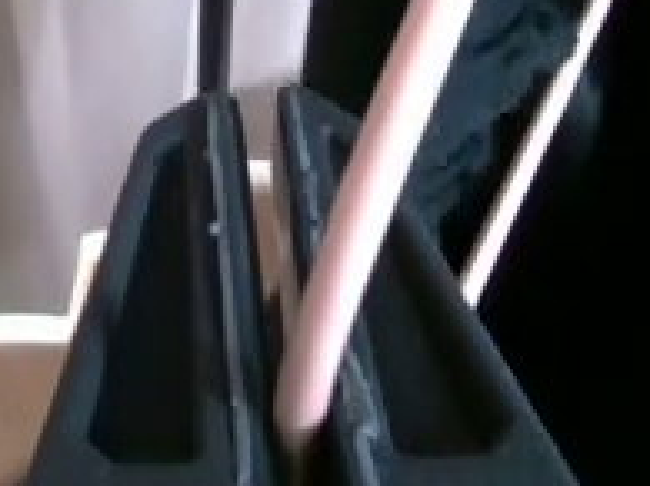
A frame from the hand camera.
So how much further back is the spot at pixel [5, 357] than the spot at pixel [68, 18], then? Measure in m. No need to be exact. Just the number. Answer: 0.3
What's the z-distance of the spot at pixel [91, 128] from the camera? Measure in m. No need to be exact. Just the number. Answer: 1.2
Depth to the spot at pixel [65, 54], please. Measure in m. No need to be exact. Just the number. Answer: 1.1
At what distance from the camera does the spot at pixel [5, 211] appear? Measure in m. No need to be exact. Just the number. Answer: 1.2
